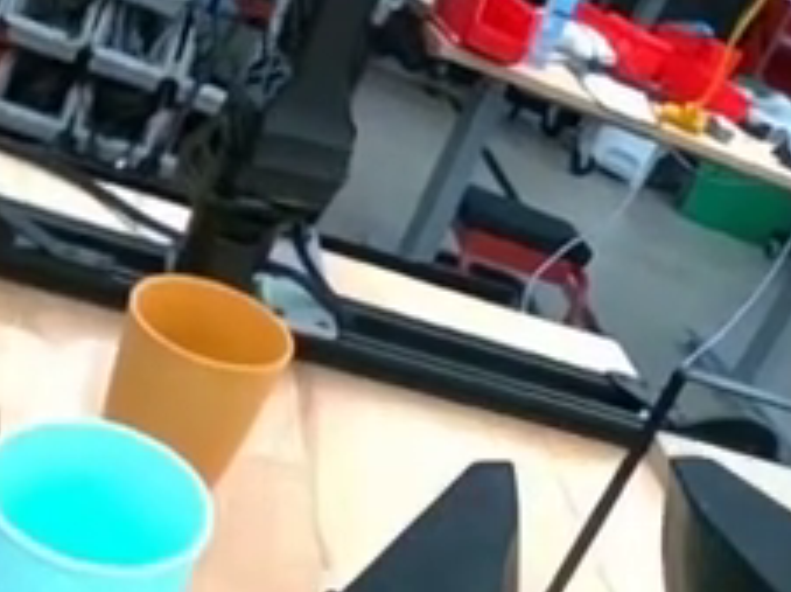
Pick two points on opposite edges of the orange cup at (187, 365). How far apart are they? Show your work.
True size: about 6.9 cm
Edge pixels: (126, 331), (260, 407)
Size in the image = sqrt((260 - 126)^2 + (407 - 331)^2) = 154 px
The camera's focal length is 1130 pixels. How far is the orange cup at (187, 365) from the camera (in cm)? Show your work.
Distance from the camera = focal length * true size / size in the image = 1130 * 6.9 / 154 = 50.6 cm
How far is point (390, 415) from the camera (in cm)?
73.4
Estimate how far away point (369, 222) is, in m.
3.13
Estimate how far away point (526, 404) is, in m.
0.80
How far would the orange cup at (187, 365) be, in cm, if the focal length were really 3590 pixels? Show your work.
Distance from the camera = focal length * true size / size in the image = 3590 * 6.9 / 154 = 160.9 cm
